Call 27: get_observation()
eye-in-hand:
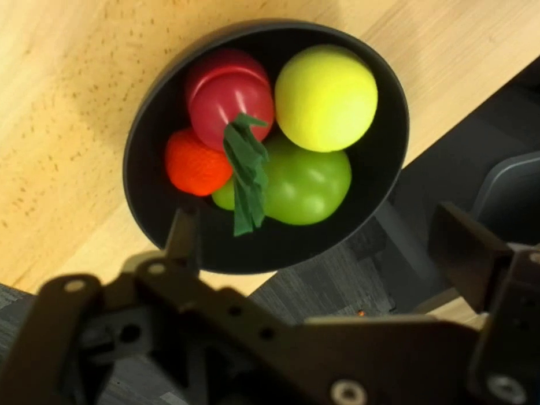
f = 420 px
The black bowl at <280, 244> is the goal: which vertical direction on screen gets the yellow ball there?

down

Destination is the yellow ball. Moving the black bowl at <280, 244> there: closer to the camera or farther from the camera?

closer

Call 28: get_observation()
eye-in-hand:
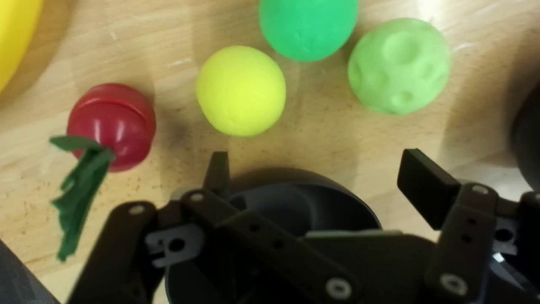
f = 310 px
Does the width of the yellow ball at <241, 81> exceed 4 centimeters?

yep

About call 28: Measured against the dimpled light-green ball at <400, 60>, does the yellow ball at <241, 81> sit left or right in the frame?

left

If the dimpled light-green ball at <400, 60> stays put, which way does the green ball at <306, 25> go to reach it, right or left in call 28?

right

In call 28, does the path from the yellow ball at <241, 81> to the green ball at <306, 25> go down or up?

up

